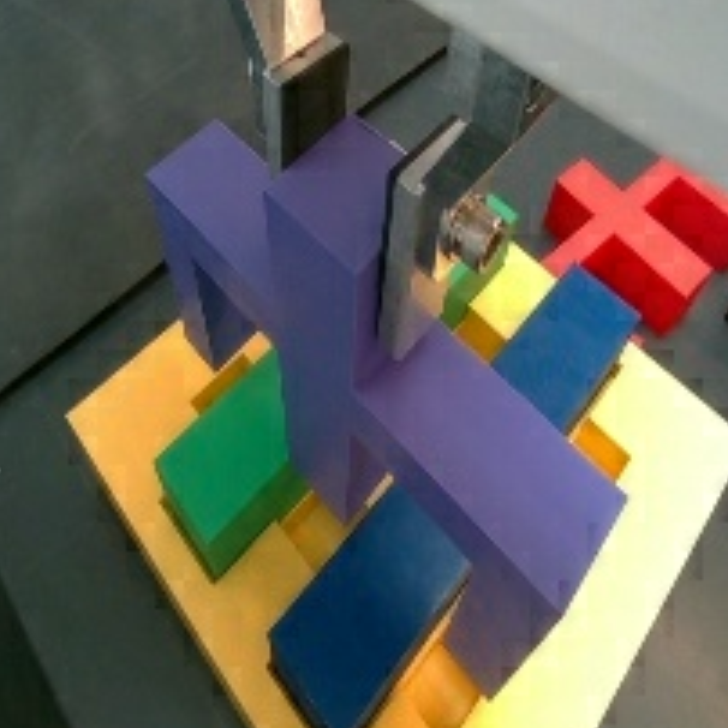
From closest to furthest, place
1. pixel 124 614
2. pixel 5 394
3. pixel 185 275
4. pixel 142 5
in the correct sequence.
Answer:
pixel 185 275, pixel 124 614, pixel 5 394, pixel 142 5

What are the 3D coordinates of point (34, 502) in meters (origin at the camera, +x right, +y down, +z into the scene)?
(-0.181, 0.057, 0.293)

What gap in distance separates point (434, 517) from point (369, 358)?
1.41 inches

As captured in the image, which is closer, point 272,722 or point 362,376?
point 362,376

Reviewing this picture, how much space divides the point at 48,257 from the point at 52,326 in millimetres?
31

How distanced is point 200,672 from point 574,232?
1.039 ft

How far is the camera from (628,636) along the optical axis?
231 mm

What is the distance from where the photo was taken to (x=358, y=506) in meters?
0.20

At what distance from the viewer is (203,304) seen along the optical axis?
20.6 cm

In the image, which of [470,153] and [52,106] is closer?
[470,153]

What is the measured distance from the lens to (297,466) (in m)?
0.21

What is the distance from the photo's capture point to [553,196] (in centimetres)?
40.3

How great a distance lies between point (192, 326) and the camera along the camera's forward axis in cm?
22.4

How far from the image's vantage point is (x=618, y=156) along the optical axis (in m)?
0.46

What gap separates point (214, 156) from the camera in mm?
188

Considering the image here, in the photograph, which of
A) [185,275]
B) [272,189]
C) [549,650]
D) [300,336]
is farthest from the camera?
[549,650]

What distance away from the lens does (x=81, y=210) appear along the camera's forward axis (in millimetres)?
337

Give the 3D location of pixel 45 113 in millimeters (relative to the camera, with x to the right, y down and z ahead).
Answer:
(-190, -112, 323)

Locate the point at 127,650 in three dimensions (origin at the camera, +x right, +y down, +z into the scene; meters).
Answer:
(-0.114, 0.104, 0.262)

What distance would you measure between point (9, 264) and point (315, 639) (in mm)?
254

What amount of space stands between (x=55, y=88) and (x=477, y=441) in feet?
1.02

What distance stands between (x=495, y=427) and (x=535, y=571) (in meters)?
0.03

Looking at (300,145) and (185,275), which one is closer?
(300,145)
